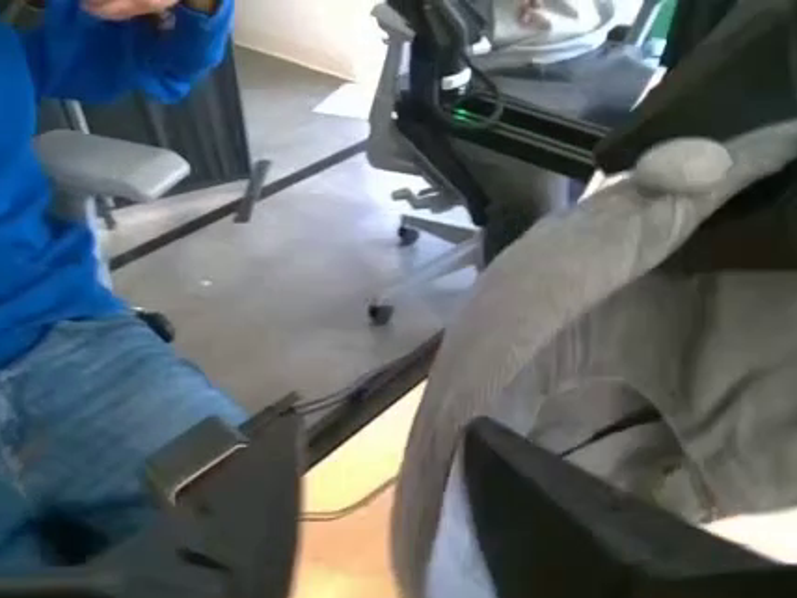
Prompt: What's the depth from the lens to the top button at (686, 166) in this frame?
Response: I'd estimate 0.121 metres.

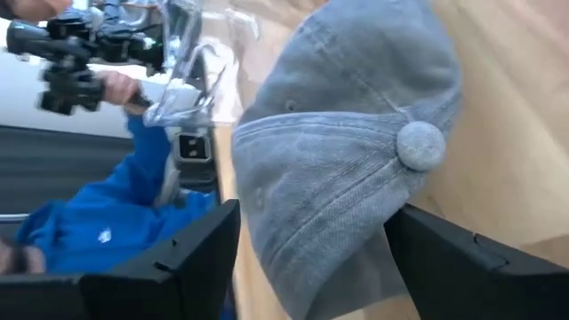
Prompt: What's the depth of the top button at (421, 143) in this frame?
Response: I'd estimate 0.096 metres.

